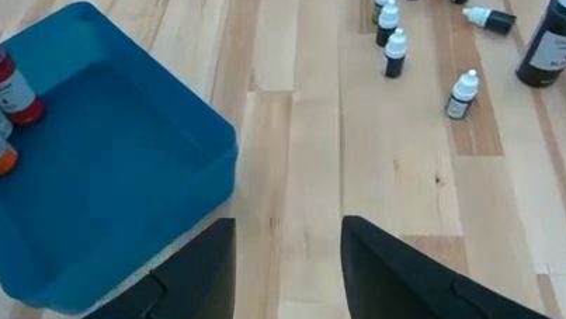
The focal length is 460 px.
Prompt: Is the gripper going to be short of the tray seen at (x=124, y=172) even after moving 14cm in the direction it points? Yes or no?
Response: Yes.

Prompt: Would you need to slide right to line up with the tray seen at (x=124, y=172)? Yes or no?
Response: No.

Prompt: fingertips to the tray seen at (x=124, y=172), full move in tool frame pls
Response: Left by 12.3cm / down by 9.2cm / forward by 27.9cm.

